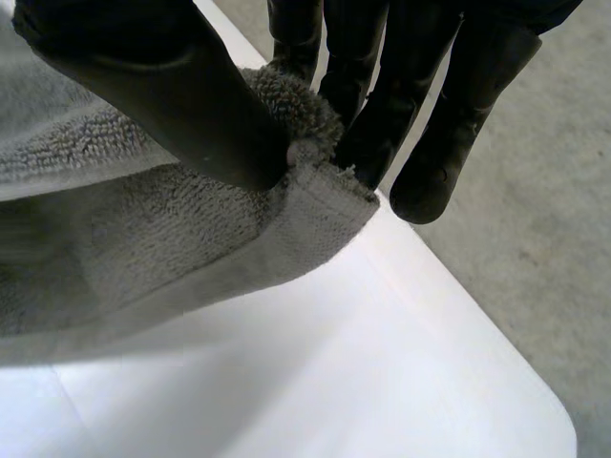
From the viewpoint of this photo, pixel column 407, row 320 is 50.6 cm away.
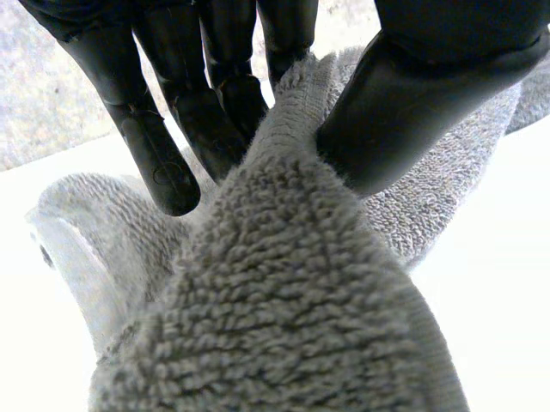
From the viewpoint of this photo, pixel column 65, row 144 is 61.1 cm away.
